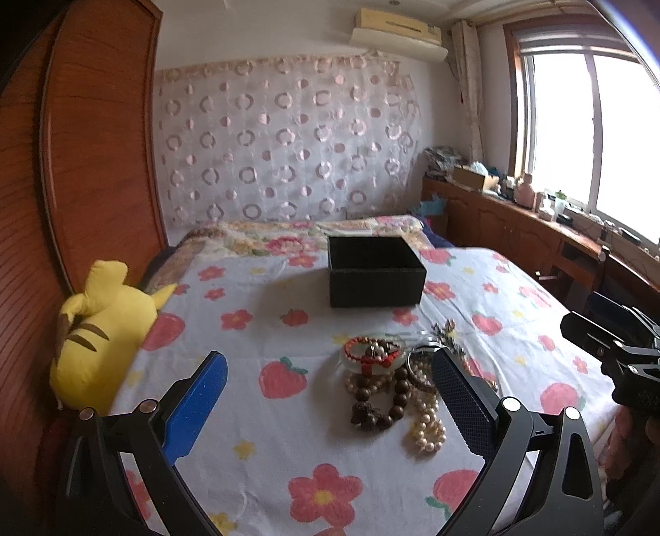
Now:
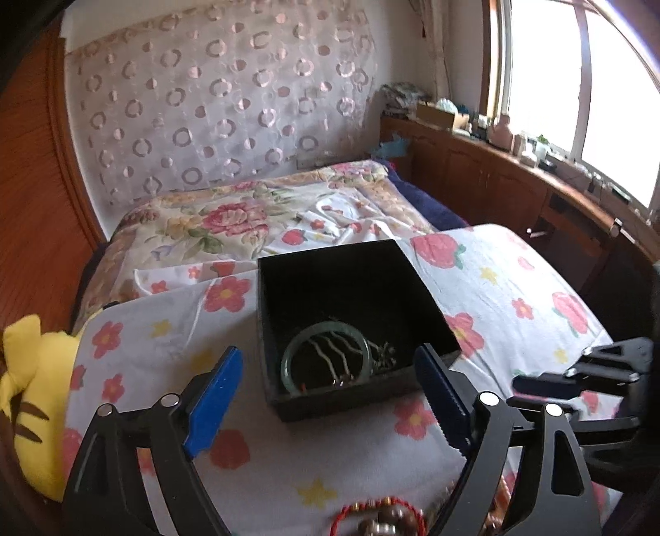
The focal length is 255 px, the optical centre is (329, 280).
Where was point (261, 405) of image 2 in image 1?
[319, 301]
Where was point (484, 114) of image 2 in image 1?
[511, 175]
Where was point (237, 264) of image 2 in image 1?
hidden
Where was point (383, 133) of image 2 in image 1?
[424, 193]
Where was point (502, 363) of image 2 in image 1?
[466, 306]
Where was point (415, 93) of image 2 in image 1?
[453, 157]
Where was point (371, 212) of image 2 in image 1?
hidden
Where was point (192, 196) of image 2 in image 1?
[255, 225]
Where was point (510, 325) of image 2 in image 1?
[477, 293]
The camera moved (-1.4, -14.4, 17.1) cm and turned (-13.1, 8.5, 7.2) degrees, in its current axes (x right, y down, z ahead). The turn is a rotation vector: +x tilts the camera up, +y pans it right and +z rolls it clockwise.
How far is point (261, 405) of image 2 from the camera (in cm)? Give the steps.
In image 1: (319, 301)
Lens distortion: too large to triangulate
Estimated depth: about 17.7 cm
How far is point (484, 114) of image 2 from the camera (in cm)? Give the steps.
In image 1: (511, 175)
Lens distortion: too large to triangulate
Estimated depth: about 129.8 cm
